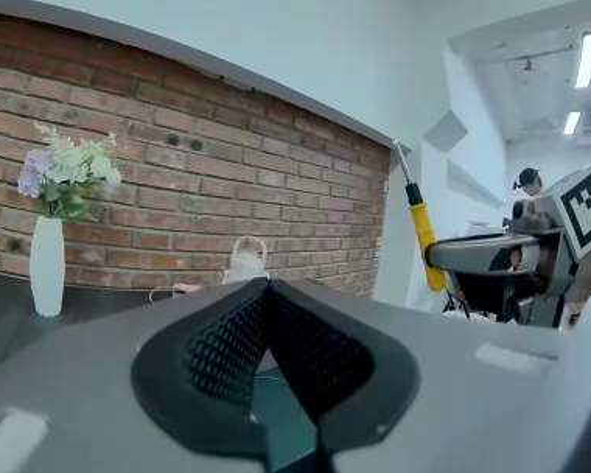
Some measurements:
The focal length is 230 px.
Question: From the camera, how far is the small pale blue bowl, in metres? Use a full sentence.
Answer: There isn't a small pale blue bowl in this view.

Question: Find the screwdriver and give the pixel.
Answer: column 420, row 229

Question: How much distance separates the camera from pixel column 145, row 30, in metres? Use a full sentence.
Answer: From the lens, pixel column 145, row 30 is about 0.327 metres away.

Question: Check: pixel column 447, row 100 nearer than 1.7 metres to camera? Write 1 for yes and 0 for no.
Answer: 1

